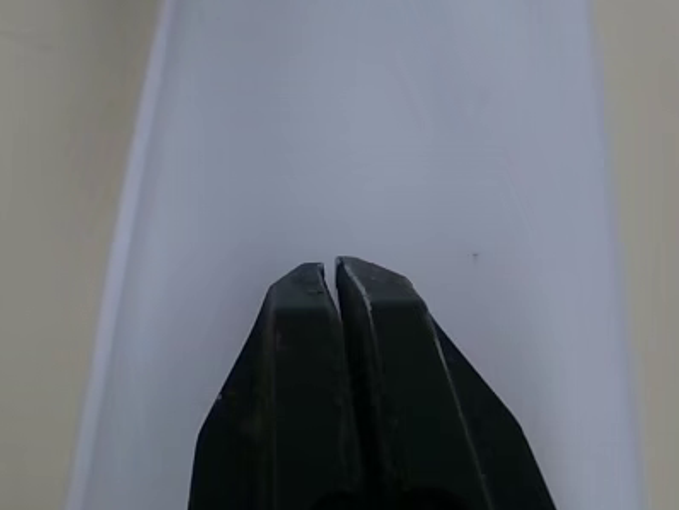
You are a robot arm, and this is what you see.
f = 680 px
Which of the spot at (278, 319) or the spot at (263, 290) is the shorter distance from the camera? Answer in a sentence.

Between the spot at (278, 319) and the spot at (263, 290), the one that comes first in depth is the spot at (278, 319).

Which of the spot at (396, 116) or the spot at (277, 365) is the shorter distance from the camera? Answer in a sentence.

Between the spot at (396, 116) and the spot at (277, 365), the one that comes first in depth is the spot at (277, 365).

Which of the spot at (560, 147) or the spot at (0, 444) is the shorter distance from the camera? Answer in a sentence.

Between the spot at (560, 147) and the spot at (0, 444), the one that comes first in depth is the spot at (0, 444).

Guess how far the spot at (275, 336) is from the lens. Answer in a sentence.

The spot at (275, 336) is at a depth of 73 mm.

